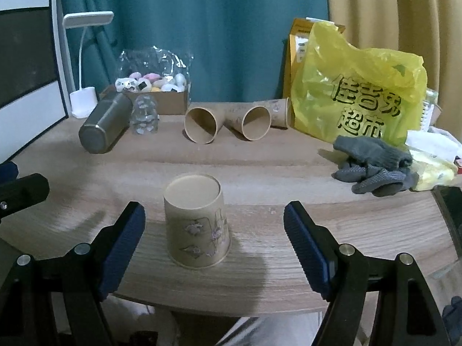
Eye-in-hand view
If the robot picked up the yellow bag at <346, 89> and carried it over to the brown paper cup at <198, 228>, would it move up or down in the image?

Down.

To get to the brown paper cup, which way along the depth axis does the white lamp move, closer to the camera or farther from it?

Closer.

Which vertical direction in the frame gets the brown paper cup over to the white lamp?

Up.

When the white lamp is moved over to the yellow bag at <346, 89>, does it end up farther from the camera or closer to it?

Closer.

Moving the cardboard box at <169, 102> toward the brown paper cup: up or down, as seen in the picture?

Down.

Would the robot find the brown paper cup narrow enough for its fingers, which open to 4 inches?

Yes.

